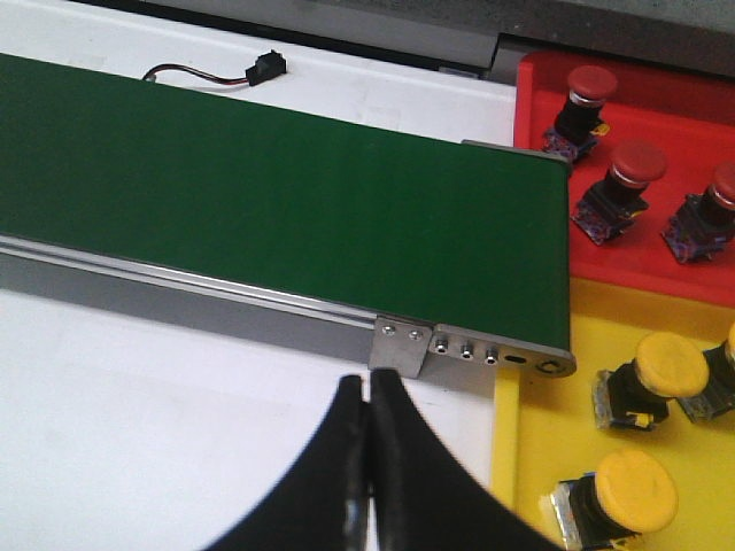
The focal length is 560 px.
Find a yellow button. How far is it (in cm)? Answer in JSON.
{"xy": [634, 487], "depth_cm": 26.3}
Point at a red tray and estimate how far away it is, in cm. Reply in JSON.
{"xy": [678, 111], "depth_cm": 53.1}
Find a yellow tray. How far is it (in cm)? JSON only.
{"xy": [547, 441], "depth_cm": 35.0}
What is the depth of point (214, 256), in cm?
33.2
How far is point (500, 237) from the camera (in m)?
0.354
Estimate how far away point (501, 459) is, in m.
0.320
